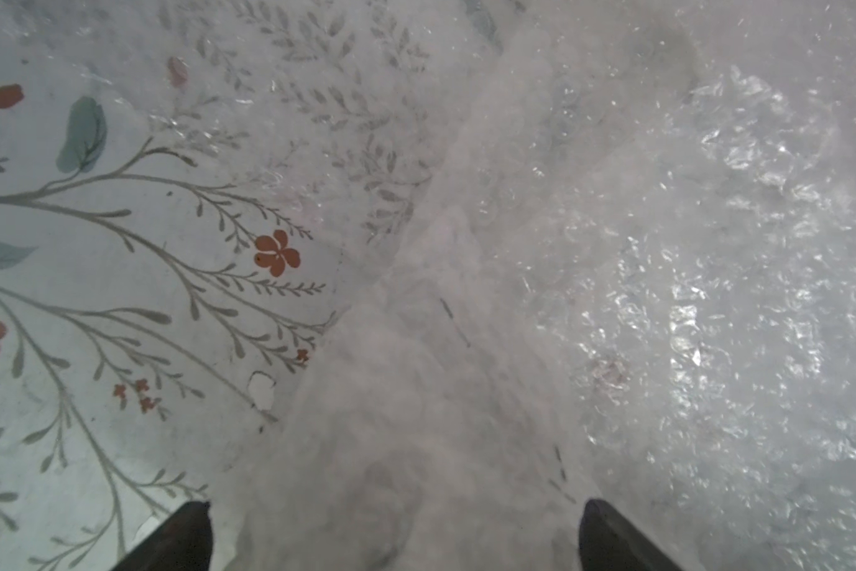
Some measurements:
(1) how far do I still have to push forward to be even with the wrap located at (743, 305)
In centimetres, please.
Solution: Estimated 7.4 cm.
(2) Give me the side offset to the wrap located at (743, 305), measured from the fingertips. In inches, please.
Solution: 4.9 in to the right, more or less.
